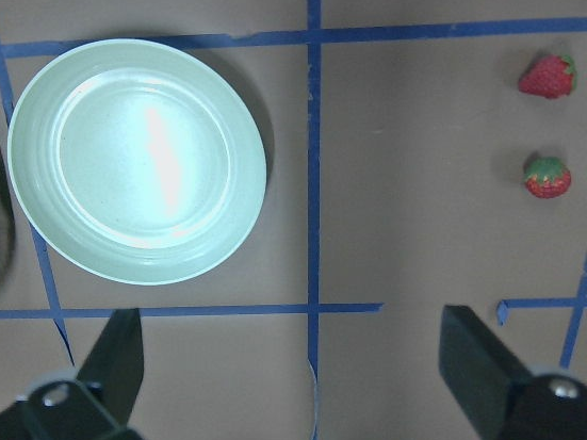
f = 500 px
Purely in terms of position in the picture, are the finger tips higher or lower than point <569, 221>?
lower
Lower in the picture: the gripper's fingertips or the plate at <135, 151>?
the gripper's fingertips
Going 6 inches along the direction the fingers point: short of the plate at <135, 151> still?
yes
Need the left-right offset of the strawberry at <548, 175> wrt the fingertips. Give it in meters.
0.203 meters to the right
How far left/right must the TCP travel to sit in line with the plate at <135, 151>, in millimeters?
110 millimeters to the left
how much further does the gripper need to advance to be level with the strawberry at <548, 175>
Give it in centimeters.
22.4 centimeters
